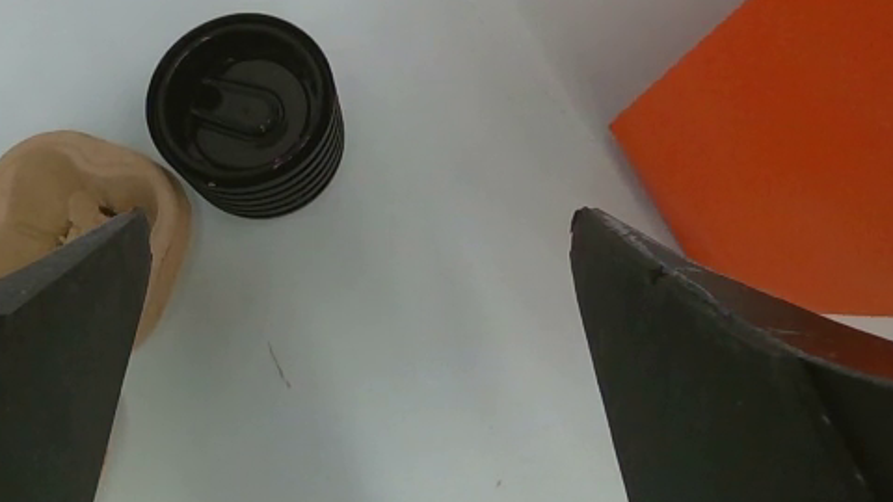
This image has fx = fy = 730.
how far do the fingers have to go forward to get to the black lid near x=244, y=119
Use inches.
It's 6.1 in.
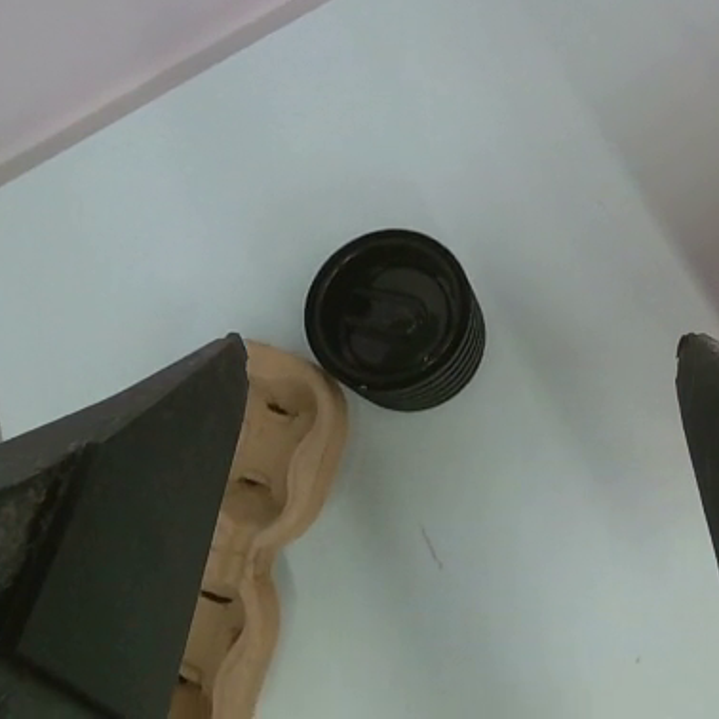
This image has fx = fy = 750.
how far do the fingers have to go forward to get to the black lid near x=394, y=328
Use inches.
It's 5.9 in.
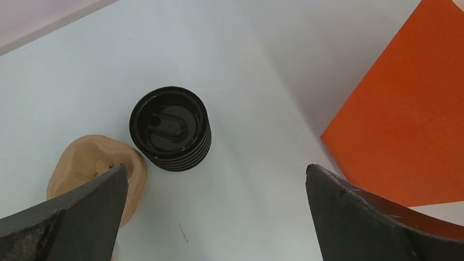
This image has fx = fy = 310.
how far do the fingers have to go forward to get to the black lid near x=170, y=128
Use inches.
It's 6.2 in.
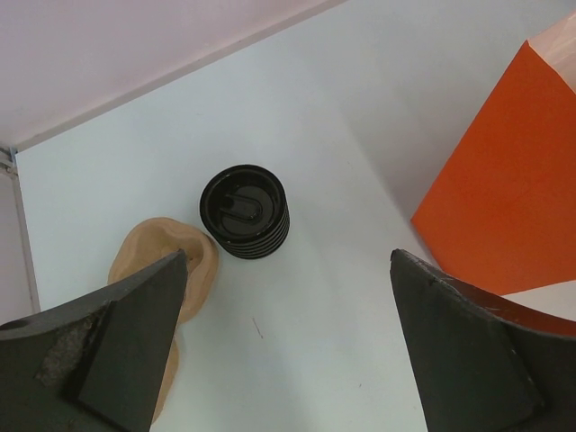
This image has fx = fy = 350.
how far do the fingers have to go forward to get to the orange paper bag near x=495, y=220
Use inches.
It's 3.0 in.
